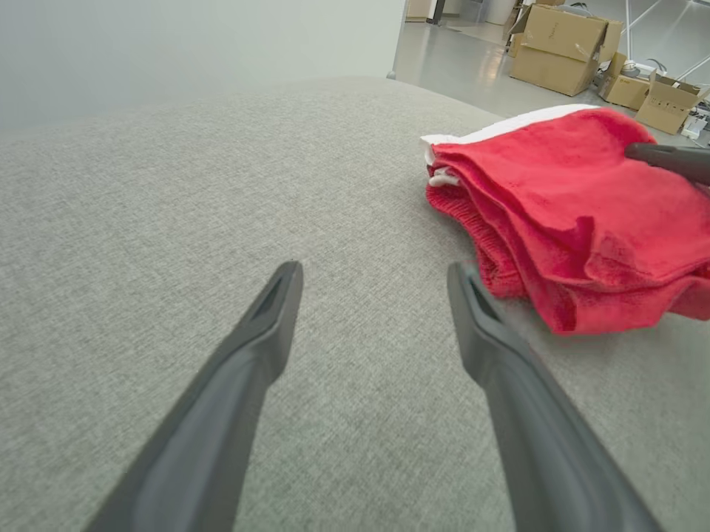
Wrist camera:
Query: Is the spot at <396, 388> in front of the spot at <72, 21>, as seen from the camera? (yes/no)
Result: yes
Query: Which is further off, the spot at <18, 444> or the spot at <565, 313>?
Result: the spot at <565, 313>
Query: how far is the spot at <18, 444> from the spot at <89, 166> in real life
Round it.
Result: roughly 17 cm
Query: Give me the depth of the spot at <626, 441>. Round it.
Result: roughly 15 cm
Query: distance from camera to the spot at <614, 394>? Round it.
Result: roughly 16 cm
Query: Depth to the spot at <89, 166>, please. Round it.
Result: roughly 21 cm
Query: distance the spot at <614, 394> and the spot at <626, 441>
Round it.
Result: roughly 2 cm
